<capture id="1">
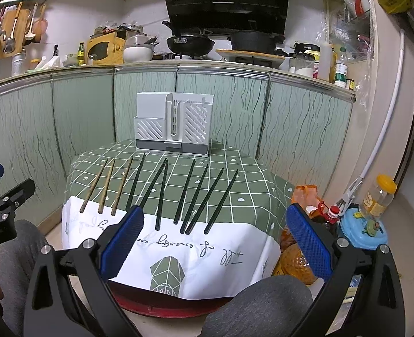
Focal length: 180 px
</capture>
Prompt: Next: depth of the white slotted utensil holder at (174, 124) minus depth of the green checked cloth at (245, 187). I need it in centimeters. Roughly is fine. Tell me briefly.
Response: About 8 cm further away.

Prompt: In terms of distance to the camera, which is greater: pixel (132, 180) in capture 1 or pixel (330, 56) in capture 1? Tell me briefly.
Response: It would be pixel (330, 56) in capture 1.

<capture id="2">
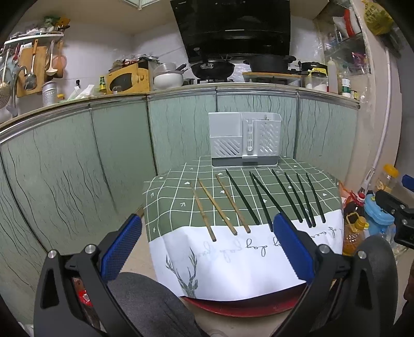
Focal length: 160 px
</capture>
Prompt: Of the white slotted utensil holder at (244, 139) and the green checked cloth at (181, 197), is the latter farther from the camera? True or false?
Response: False

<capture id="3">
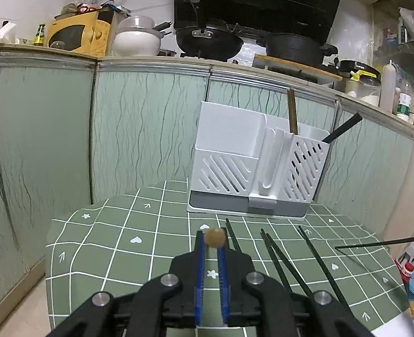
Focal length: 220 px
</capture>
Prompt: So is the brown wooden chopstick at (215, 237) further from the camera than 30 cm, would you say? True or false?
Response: False

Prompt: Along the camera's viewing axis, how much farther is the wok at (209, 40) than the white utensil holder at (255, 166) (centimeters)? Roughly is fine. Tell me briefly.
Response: The wok at (209, 40) sits 46 cm further back.

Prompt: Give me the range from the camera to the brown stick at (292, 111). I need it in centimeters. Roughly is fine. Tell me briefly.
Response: Approximately 32 cm.

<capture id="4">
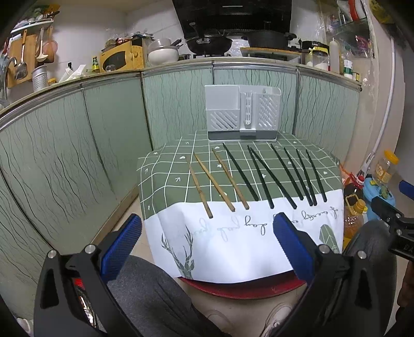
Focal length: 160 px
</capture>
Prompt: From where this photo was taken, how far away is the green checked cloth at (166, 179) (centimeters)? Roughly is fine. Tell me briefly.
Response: 36 cm.

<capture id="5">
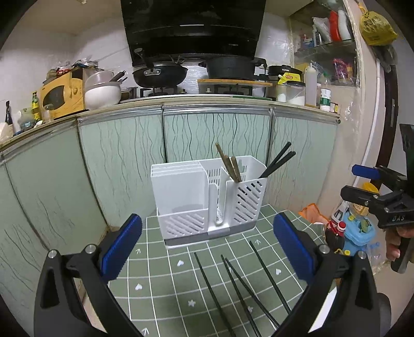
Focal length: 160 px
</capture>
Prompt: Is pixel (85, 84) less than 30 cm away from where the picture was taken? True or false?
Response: False

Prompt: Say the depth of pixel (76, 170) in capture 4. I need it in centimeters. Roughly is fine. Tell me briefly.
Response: Pixel (76, 170) in capture 4 sits about 49 cm away.

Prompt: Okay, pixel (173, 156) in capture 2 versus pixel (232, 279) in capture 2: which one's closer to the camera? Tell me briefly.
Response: It looks like pixel (232, 279) in capture 2 is nearer.

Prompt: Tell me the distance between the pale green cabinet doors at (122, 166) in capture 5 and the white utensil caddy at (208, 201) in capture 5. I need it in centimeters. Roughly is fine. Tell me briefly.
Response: The distance is about 54 cm.

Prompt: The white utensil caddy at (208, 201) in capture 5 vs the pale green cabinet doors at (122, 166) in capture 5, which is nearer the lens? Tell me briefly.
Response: The white utensil caddy is nearer the lens.

